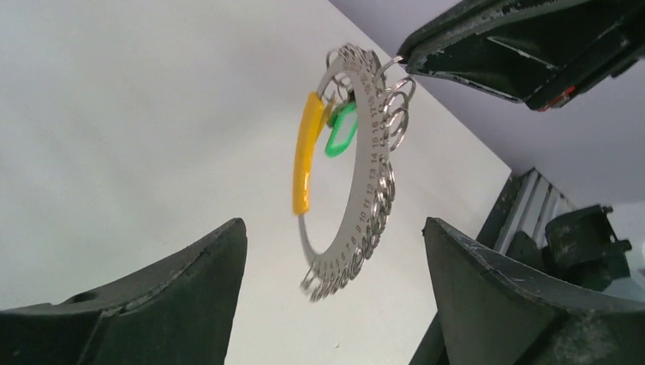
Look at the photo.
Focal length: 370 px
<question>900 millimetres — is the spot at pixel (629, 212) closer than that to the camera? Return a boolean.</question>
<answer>True</answer>
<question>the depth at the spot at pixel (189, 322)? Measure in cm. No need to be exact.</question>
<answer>Approximately 9 centimetres</answer>
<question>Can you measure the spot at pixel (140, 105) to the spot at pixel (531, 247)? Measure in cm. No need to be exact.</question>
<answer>Approximately 56 centimetres</answer>
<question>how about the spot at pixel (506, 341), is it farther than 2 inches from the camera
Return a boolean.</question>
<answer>True</answer>
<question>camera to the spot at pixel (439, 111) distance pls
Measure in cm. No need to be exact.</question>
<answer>Approximately 70 centimetres</answer>
